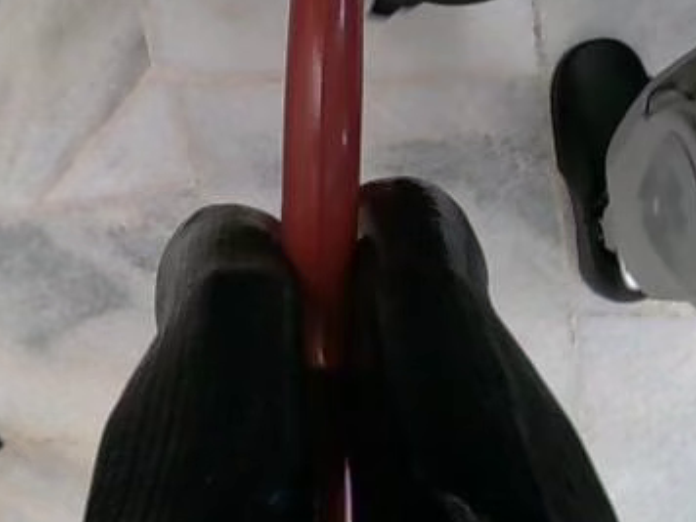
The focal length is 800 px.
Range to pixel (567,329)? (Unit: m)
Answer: 0.651 m
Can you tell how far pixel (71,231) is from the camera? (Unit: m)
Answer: 0.658 m
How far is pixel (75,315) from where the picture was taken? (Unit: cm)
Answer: 67.4 cm
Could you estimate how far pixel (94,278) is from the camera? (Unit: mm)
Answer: 665 mm
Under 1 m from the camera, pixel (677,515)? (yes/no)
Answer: yes
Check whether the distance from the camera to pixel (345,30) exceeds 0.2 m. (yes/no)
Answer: no
